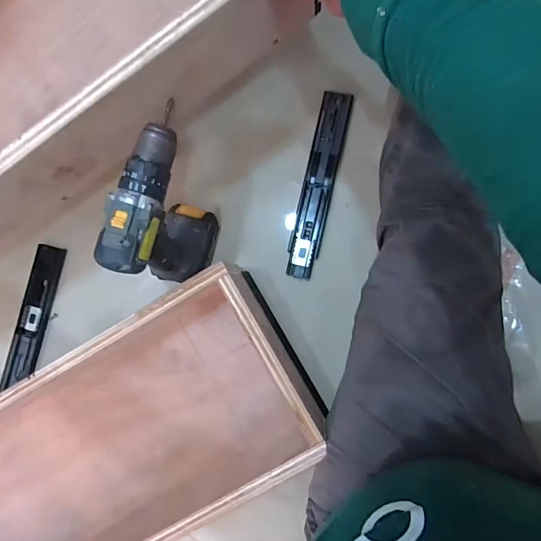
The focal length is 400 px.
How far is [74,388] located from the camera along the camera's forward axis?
0.583 meters

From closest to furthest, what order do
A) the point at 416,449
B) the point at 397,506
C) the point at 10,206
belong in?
1. the point at 397,506
2. the point at 416,449
3. the point at 10,206

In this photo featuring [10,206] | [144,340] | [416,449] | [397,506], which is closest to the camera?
[397,506]

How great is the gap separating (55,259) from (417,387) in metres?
0.561

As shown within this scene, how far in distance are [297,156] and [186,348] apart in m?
0.330

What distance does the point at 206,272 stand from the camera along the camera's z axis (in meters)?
0.481

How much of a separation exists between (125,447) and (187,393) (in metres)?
0.119

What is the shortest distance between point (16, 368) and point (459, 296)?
0.652m

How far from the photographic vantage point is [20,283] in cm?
62.9

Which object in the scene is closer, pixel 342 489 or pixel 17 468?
pixel 342 489

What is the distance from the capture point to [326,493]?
1.394 ft

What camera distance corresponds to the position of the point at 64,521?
58.7 cm

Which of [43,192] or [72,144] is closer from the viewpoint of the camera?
[72,144]

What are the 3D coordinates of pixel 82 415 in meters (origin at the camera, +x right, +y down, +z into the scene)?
(-0.278, 0.214, 0.585)

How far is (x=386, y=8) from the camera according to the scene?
0.790ft

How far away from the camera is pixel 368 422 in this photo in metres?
0.415

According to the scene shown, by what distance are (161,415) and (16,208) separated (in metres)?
0.335

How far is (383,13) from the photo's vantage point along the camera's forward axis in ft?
0.796

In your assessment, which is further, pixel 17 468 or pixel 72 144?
pixel 17 468

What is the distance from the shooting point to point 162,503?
1.846ft

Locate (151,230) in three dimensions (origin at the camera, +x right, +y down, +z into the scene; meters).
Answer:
(-0.125, -0.042, 0.418)

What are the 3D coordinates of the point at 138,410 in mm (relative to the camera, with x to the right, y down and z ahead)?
(-193, 205, 578)

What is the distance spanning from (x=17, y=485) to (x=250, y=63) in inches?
27.20
